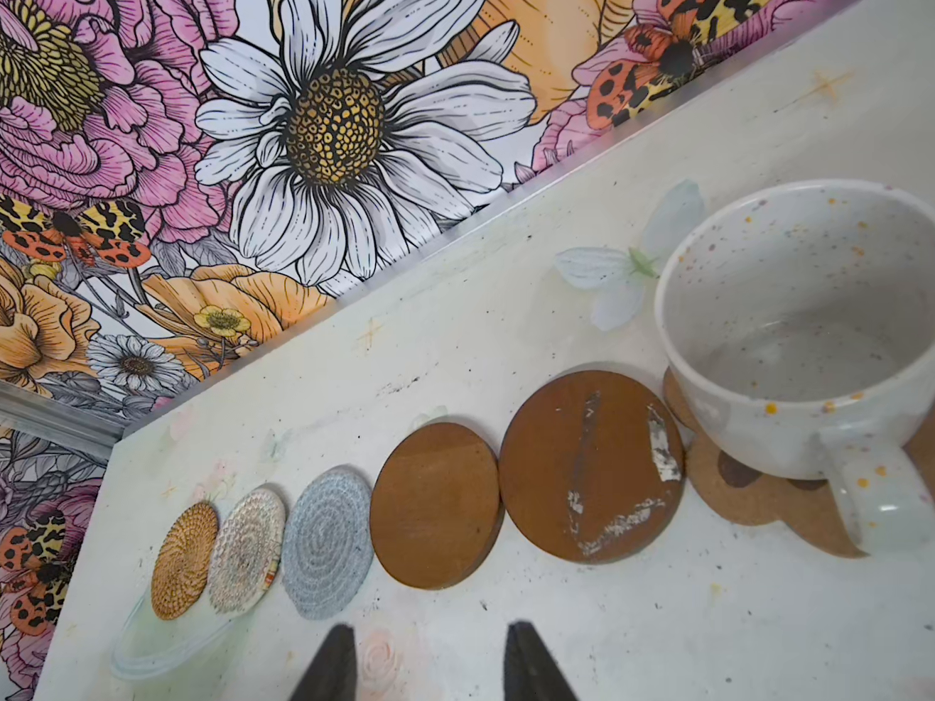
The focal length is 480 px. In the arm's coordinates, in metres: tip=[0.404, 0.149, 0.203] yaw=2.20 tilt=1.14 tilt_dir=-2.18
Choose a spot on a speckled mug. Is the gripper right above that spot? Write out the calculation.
Speckled mug: at (808, 338)
Spot straight below the gripper: (660, 674)
Offset right in the picture ≈ 0.107 m
Offset up in the picture ≈ 0.131 m
Picture right, in the arm's axes = (cos(yaw), sin(yaw)) = (cos(2.20), sin(2.20)) = (-0.589, 0.808)
Picture up, in the arm's axes = (-sin(yaw), cos(yaw)) = (-0.808, -0.589)
Move = offset right × picture right + offset up × picture up = 0.107 × (-0.589, 0.808) + 0.131 × (-0.808, -0.589) = (-0.169, 0.009) m
New position = tip + move = (0.404, 0.149) + (-0.169, 0.009) = (0.235, 0.158) m
Length of the move = √((-0.169)² + 0.009²) = 0.169 m
Lined up (within 0.02 m)? 0.169 ≥ 0.02, so no
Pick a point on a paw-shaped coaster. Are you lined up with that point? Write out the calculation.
Paw-shaped coaster: at (794, 508)
Spot straight below the gripper: (660, 674)
Offset right in the picture ≈ 0.076 m
Offset up in the picture ≈ 0.060 m
Picture right, in the arm's axes = (cos(yaw), sin(yaw)) = (cos(2.20), sin(2.20)) = (-0.589, 0.808)
Picture up, in the arm's axes = (-sin(yaw), cos(yaw)) = (-0.808, -0.589)
Move = offset right × picture right + offset up × picture up = 0.076 × (-0.589, 0.808) + 0.060 × (-0.808, -0.589) = (-0.093, 0.026) m
New position = tip + move = (0.404, 0.149) + (-0.093, 0.026) = (0.311, 0.175) m
Length of the move = √((-0.093)² + 0.026²) = 0.097 m
Lined up (within 0.02 m)? 0.097 ≥ 0.02, so no
